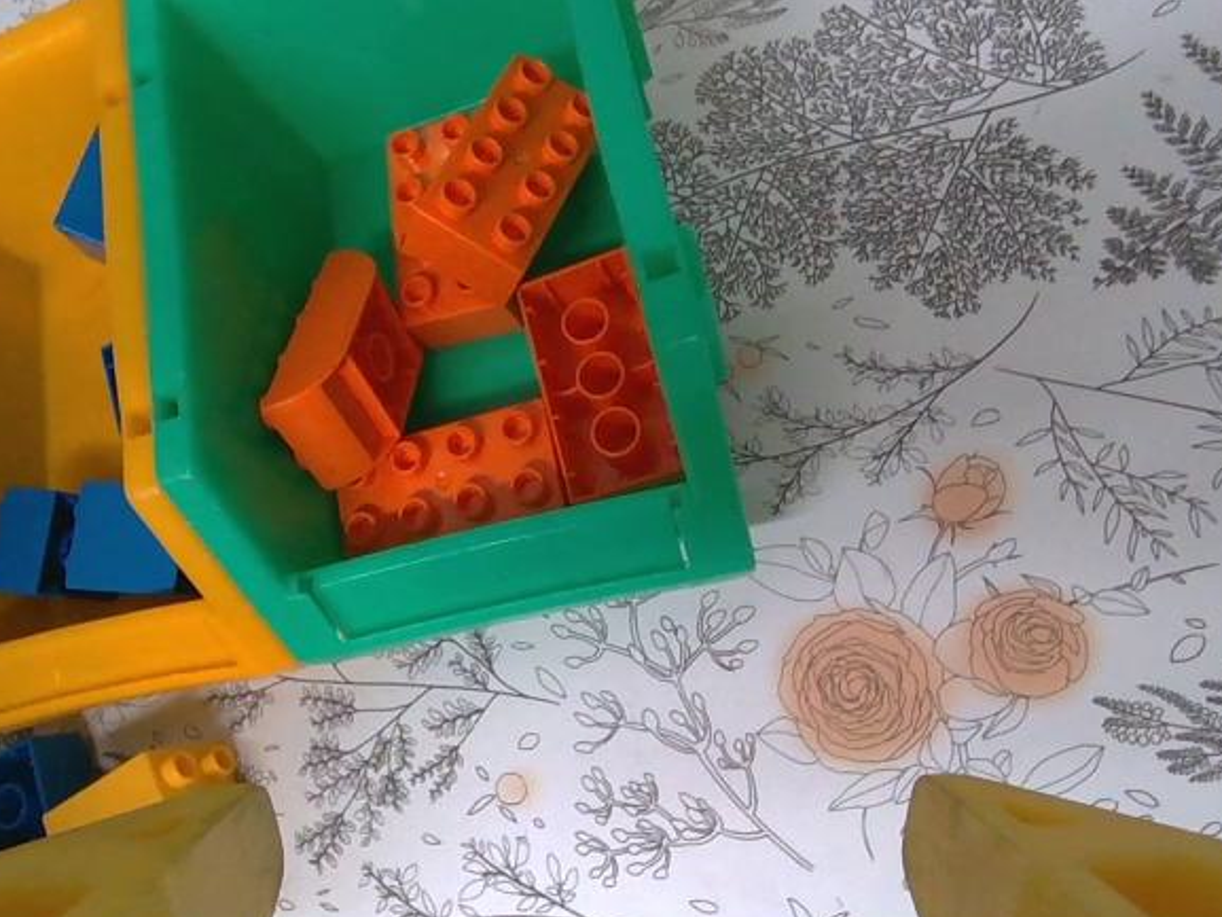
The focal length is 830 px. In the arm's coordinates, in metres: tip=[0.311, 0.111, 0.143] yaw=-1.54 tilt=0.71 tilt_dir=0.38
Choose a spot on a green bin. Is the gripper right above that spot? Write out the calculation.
Green bin: pixel (513, 600)
Where the gripper would land: (729, 740)
Gap right in the image ≈ -0.046 m
Gap up in the image ≈ 0.035 m
Image right, in the arm's axes = (cos(yaw), sin(yaw)) = (cos(-1.54), sin(-1.54)) = (0.031, -1.000)
Image up, in the arm's axes = (-sin(yaw), cos(yaw)) = (1.000, 0.031)
Move = gap right × image right + gap up × image up = -0.046 × (0.031, -1.000) + 0.035 × (1.000, 0.031) = (0.034, 0.047) m
New position = tip + move = (0.311, 0.111) + (0.034, 0.047) = (0.345, 0.158) m
Distance to move = √(0.034² + 0.047²) = 0.058 m
Lined up (within 0.02 m)? 0.058 ≥ 0.02, so no
